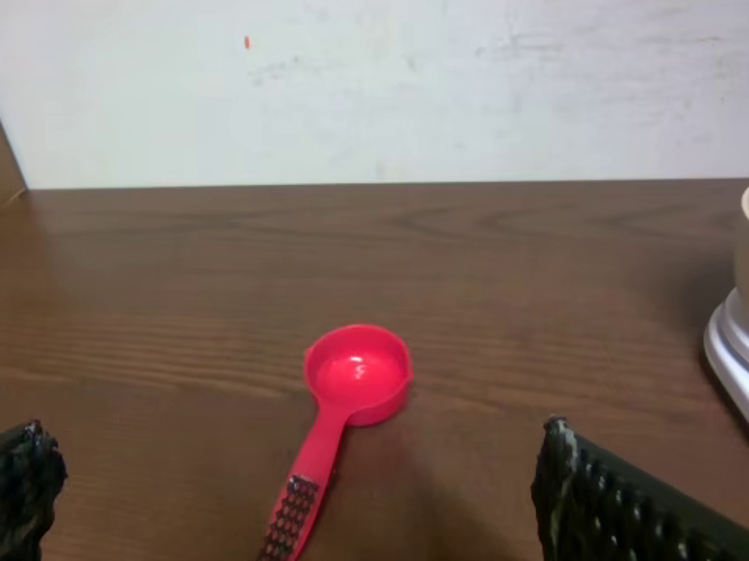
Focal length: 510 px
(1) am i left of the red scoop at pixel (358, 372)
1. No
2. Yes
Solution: 2.
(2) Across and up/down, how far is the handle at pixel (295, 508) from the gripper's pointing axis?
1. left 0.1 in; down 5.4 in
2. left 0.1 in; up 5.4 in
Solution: 1.
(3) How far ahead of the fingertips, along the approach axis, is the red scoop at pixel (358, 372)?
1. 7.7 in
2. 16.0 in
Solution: 1.
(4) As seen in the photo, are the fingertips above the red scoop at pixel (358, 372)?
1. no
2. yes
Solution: 1.
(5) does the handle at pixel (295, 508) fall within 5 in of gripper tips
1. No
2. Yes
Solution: 1.
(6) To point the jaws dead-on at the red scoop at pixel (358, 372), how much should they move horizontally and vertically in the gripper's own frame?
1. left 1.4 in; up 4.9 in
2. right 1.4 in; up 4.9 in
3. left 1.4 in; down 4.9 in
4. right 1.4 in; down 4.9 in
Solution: 4.
